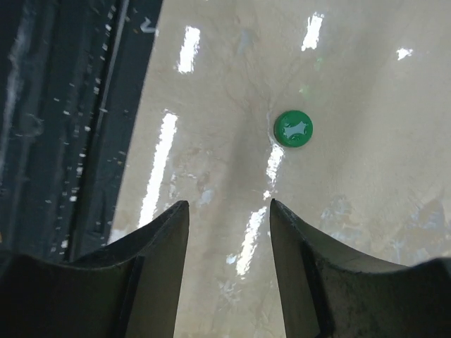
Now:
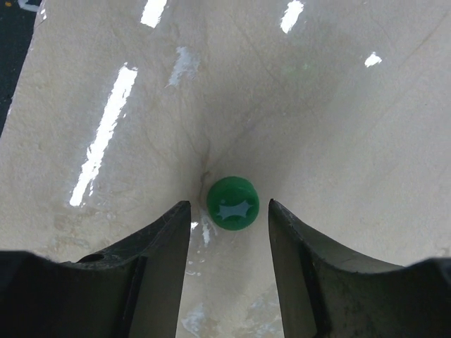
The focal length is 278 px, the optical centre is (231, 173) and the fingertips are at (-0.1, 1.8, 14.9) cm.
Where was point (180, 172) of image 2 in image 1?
[252, 114]
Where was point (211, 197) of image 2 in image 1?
[277, 126]
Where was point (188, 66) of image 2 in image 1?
[248, 40]
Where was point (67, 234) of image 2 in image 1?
[181, 169]
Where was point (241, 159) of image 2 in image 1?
[293, 97]
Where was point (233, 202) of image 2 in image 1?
[293, 124]
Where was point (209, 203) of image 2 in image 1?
[276, 130]
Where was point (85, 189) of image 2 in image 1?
[191, 135]
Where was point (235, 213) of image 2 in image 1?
[296, 132]
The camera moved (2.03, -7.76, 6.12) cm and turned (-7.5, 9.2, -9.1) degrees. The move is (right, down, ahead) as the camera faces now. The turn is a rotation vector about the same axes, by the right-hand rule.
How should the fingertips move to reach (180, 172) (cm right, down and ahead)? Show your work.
Match in image 1: (252, 114)
Lens distortion: small
With the camera's turn undone = (252, 114) rotated by (7.5, -9.2, 9.1) degrees = (220, 76)
Parallax in y = 76 − 172 = -96 px
Pixels from centre = 76 − 173 = -97 px
Depth = (focal length × move down − pixels from centre × move ahead) ÷ parallax = (278 × (-7.76) − (-97) × 6.12) ÷ (-96) = (-2157.28 − (-593.64)) ÷ (-96) = -1563.64 ÷ (-96) = 16.3 cm
Right of the camera = (x − centre x) × depth ÷ focal length = (180 − 231) × 16.3 ÷ 278 = -3.0 cm
Down from the camera = (y − centre y) × depth ÷ focal length = (172 − 173) × 16.3 ÷ 278 = -0.1 cm
From the fingertips = (right, down, depth) − fingertips = (-3.0, -0.1, 16.3) − (-0.1, 1.8, 14.9) = (-2.9, -1.9, 1.4) cm
Between the fingers? no
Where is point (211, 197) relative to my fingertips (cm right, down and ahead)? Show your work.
Match in image 1: (277, 126)
Lens distortion: small
With the camera's turn undone = (277, 126) rotated by (7.5, -9.2, 9.1) degrees = (243, 93)
Parallax in y = 93 − 197 = -104 px
Pixels from centre = 93 − 173 = -80 px
Depth = (focal length × move down − pixels from centre × move ahead) ÷ parallax = (278 × (-7.76) − (-80) × 6.12) ÷ (-104) = (-2157.28 − (-489.6)) ÷ (-104) = -1667.68 ÷ (-104) = 16.0 cm
Right of the camera = (x − centre x) × depth ÷ focal length = (211 − 231) × 16.0 ÷ 278 = -1.2 cm
Down from the camera = (y − centre y) × depth ÷ focal length = (197 − 173) × 16.0 ÷ 278 = 1.4 cm
From the fingertips = (right, down, depth) − fingertips = (-1.2, 1.4, 16.0) − (-0.1, 1.8, 14.9) = (-1.1, -0.4, 1.1) cm
Between the fingers? maybe
